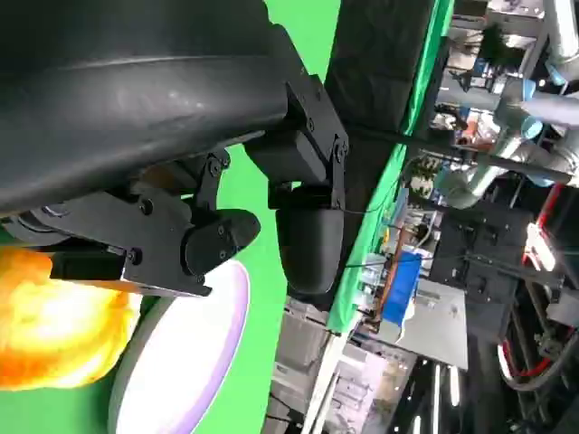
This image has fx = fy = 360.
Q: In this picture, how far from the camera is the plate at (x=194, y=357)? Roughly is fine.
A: 0.4m
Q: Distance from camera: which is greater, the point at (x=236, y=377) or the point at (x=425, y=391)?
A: The point at (x=425, y=391)
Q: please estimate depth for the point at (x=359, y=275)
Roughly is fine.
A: 1.1m
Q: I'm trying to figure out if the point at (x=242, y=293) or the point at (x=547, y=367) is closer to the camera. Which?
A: The point at (x=242, y=293)
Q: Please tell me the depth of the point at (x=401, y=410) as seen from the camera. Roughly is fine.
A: 6.1m
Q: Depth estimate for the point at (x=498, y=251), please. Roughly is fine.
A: 2.4m
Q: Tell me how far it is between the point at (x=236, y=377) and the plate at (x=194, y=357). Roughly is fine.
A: 0.2m
